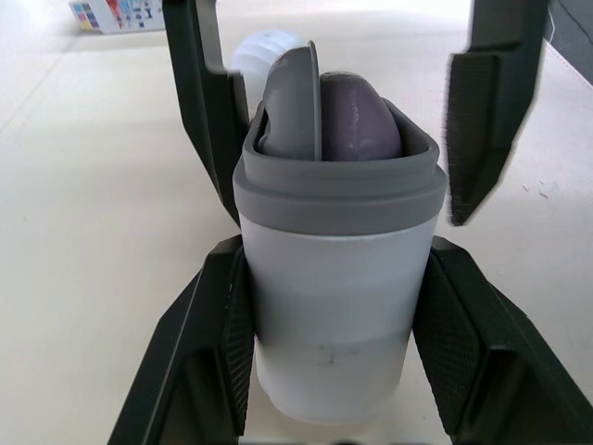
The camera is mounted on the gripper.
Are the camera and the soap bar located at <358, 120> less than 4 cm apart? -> no
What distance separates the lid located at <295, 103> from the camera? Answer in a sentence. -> The z-distance from the camera to the lid located at <295, 103> is 7.3 cm.
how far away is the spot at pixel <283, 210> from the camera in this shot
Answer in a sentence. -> The spot at pixel <283, 210> is at a depth of 6.5 cm.
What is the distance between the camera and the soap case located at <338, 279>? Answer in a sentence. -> The soap case located at <338, 279> sits 6.8 cm from the camera.
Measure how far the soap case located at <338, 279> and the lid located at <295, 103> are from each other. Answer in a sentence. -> The Euclidean distance from the soap case located at <338, 279> to the lid located at <295, 103> measures 3.6 cm.
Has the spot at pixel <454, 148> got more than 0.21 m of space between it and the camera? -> no
